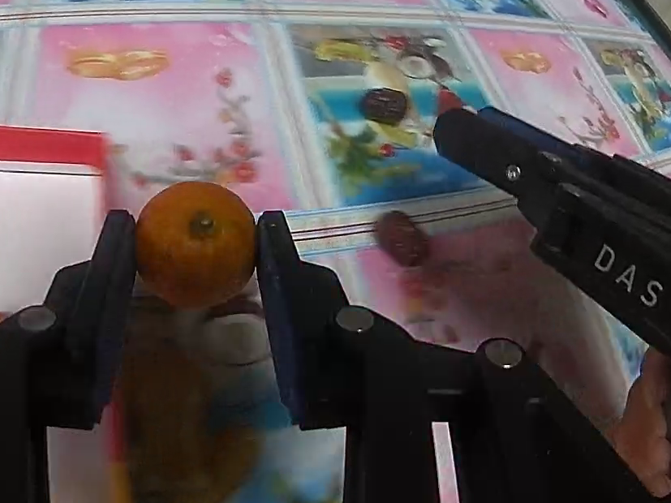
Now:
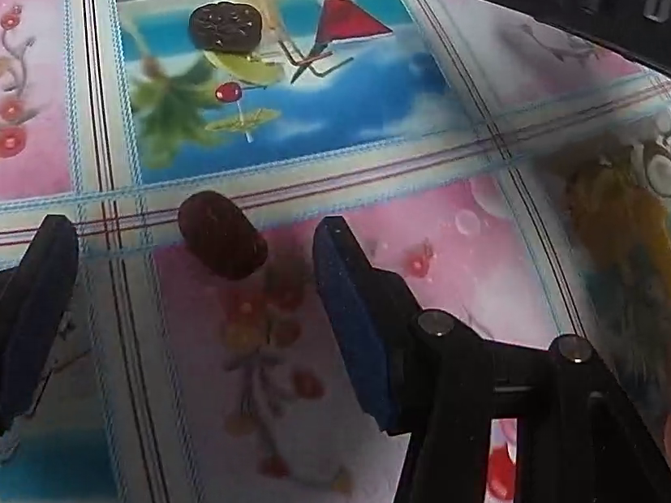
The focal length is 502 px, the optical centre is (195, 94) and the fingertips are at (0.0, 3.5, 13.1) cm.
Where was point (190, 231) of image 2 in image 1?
[386, 237]
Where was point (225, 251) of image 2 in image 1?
[407, 250]
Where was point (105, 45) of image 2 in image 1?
[300, 109]
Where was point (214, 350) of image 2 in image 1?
[399, 312]
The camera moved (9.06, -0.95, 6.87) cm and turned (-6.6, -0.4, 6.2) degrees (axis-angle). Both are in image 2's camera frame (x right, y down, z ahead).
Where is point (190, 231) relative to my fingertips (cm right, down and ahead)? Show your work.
Match in image 1: (386, 237)
Lens distortion: too large to triangulate
Depth by eye ~ 13.9 cm
Right of the camera = (x - centre x) * depth / focal length = (190 - 195) * 13.9 / 502 = -0.1 cm
Down from the camera = (y - centre y) * depth / focal length = (231 - 94) * 13.9 / 502 = 3.8 cm
Offset = (right, down, depth) - fingertips = (-0.1, 3.8, 13.9) - (0.0, 3.5, 13.1) = (-0.1, 0.3, 0.8) cm
If I closed now, would that point be between the fingertips? maybe
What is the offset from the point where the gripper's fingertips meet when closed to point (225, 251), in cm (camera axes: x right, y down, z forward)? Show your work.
Match in image 1: (407, 250)
Lens distortion: too large to triangulate
Depth by eye ~ 13.2 cm
Right of the camera ~ 0.8 cm
Down from the camera ~ 4.3 cm
Offset = (right, down, depth) - fingertips = (0.8, 4.3, 13.2) - (0.0, 3.5, 13.1) = (0.8, 0.8, 0.1) cm
If I closed now, would that point be between the fingertips? yes
